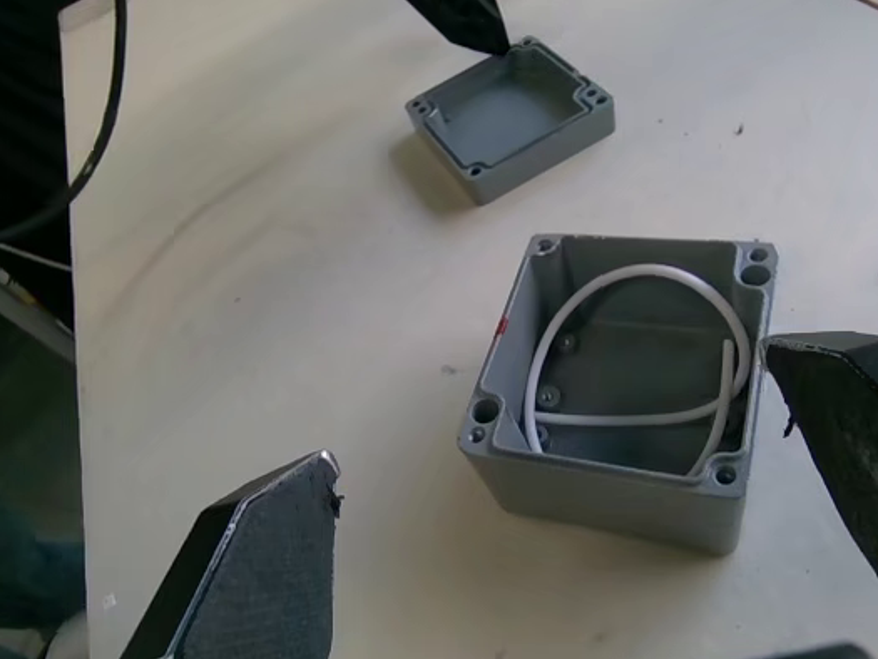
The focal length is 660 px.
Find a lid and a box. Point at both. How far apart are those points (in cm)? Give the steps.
Lid: pixel (512, 116), depth ≈ 29.0 cm
Box: pixel (621, 393), depth ≈ 19.4 cm
Gap across the image ≈ 12.6 cm
Depth gap = 29.0 - 19.4 = 9.6 cm
Straight-line distance = √(gap across the image² + depth gap²) = √(12.6² + 9.6²) = 15.8 cm
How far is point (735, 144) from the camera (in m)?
0.26
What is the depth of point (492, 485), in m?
0.17
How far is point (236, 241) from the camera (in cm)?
30.1
